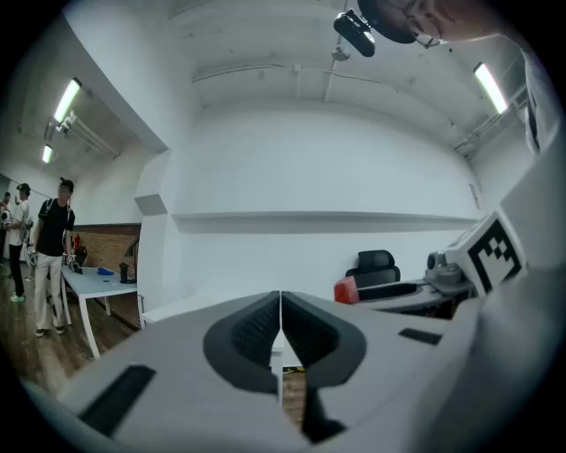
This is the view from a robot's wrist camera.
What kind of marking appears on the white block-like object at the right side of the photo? A black-and-white square fiducial pattern
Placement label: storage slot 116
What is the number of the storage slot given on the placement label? Slot 116
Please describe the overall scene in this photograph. A fisheye camera looks out over a gripper into a bright indoor space with white walls and tube lights on the ceiling. People stand near a light-coloured table on the left, and a black chair is visible on the right. Part of another person's face and a dark cap can be seen at the top right.
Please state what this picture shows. The picture shows a wide-angle view from a gripper with two dark fingers in a white-walled room, with people standing at the left and part of a person's face at the upper right.
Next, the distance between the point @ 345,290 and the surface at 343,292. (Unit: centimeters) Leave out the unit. 0.3
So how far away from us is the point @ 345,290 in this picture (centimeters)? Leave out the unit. 12.9
